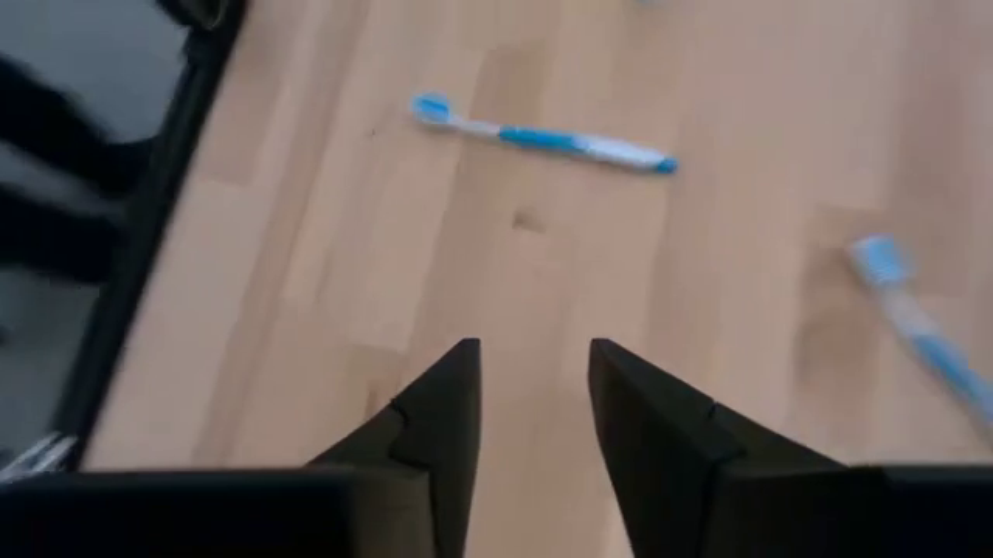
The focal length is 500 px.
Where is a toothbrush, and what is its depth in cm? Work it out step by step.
Pixel: (598, 148)
Opposite edges: (411, 104), (677, 167)
Size in the image = √((677 - 411)² + (167 - 104)²) = 273 px
Actual size ≈ 18.8 cm
Depth = focal length × actual size / size in the image = 500 × 18.8 / 273 = 34.4 cm
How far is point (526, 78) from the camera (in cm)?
35.6
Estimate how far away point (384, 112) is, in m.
0.357
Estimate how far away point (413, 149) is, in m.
0.350
